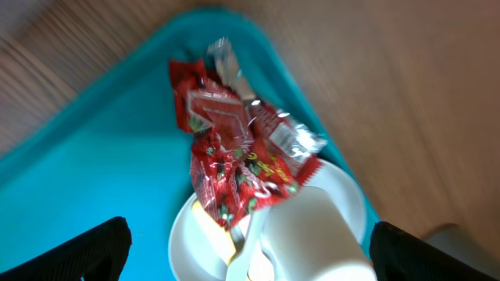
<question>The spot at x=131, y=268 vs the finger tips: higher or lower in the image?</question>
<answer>lower</answer>
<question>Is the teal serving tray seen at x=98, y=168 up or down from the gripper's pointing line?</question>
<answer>down</answer>
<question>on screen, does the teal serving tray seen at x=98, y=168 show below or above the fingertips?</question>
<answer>above</answer>
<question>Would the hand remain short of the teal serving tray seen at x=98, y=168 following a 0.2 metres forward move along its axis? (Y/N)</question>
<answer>N</answer>
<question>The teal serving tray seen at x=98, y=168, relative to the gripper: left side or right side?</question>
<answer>left</answer>
